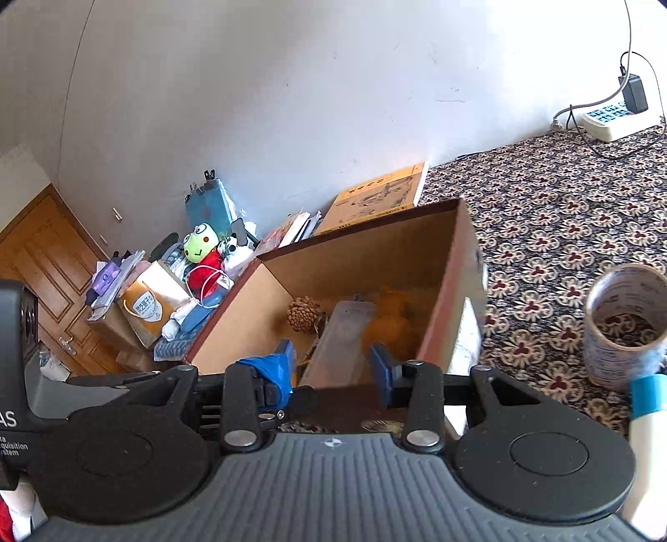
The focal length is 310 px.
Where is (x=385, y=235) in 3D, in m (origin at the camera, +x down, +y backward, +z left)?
(-0.040, -0.338, -0.055)

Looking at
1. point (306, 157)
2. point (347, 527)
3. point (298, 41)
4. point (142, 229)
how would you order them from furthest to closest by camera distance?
1. point (142, 229)
2. point (306, 157)
3. point (298, 41)
4. point (347, 527)

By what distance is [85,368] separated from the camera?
5.464 ft

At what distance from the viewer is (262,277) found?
461mm

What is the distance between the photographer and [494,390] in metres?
0.076

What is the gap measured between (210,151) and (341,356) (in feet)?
2.672

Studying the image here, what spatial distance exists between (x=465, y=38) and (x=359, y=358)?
57.7cm

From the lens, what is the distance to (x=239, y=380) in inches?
3.20

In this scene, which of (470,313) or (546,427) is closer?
(546,427)

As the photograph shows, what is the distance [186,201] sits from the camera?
102.8 centimetres

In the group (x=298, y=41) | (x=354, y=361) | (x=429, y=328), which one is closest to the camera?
(x=429, y=328)

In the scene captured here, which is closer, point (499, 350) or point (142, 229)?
point (499, 350)

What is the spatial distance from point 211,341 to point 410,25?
64.1 centimetres

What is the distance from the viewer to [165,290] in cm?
83.6

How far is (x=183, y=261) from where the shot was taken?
953 millimetres

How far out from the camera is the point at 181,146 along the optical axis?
88.5 centimetres

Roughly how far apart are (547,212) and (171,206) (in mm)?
1252

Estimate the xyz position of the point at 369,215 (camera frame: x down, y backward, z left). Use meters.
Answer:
(-0.110, -0.597, -0.067)

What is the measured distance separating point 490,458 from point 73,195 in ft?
8.092

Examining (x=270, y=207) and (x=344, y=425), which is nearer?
(x=344, y=425)

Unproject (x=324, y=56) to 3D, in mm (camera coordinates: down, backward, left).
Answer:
(-460, -550, 22)

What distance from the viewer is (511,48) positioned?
0.394 m

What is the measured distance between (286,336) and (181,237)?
3.337ft
